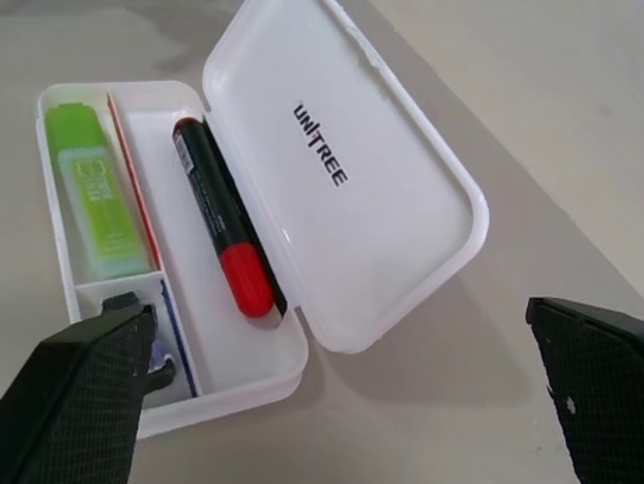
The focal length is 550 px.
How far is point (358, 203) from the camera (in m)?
0.240
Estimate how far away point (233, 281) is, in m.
0.258
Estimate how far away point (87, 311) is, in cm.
24.7
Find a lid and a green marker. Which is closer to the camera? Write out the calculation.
Lid: pixel (368, 213), depth ≈ 23.6 cm
Green marker: pixel (81, 157), depth ≈ 27.5 cm
Depths: 23.6 < 27.5
Answer: lid
